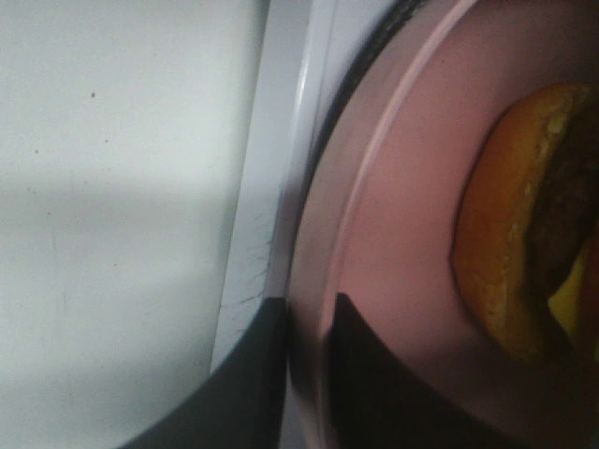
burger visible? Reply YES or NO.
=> YES
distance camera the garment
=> Garment not found
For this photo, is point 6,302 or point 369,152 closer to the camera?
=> Point 369,152
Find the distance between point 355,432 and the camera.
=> 83mm
